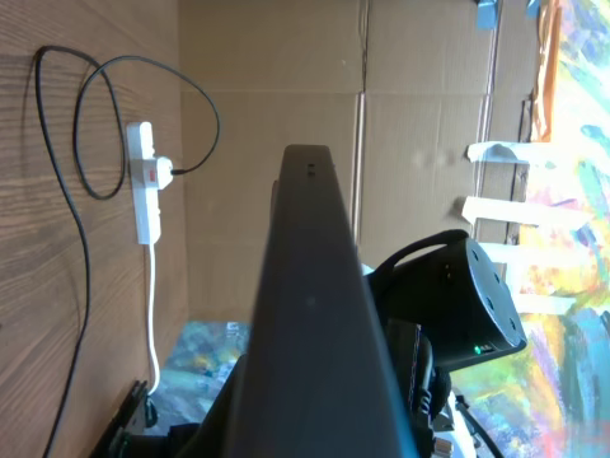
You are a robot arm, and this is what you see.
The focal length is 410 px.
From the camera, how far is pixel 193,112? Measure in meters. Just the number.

0.985

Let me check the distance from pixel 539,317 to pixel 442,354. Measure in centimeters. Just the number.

112.9

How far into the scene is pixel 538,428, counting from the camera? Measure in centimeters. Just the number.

125.3

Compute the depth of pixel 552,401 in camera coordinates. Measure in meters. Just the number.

1.232

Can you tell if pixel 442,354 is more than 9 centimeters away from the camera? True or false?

true

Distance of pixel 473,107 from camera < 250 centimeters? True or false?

true

